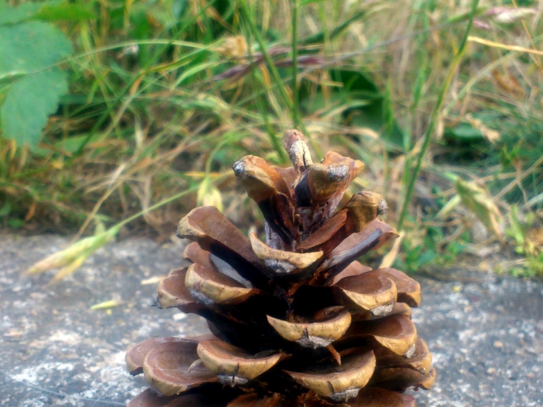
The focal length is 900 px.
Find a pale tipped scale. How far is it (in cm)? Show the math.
Pixel: (338, 377)
Opposite edges: (302, 385), (373, 367)
Span in pixels = √((373 - 302)² + (385 - 367)²) = 73 px
Real span ≈ 1.8 cm
Depth = focal length × real span / span in pixels = 900 × 1.8 / 73 = 22.2 cm
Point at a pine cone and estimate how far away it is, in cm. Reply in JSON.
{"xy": [289, 343], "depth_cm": 23.8}
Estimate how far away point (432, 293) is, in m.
0.36
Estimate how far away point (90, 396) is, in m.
0.29
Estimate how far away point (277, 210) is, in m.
0.24
